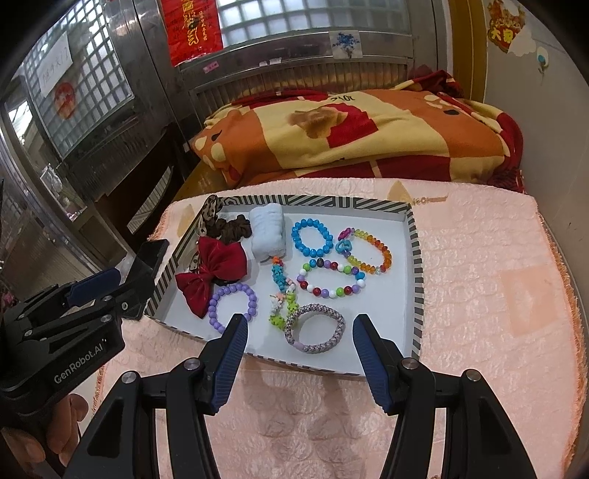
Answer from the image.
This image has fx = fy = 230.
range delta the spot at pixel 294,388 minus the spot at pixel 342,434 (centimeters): 3.7
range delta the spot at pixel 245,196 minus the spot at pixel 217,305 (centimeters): 6.6
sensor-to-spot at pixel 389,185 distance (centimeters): 32.4
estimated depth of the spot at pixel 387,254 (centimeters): 27.1
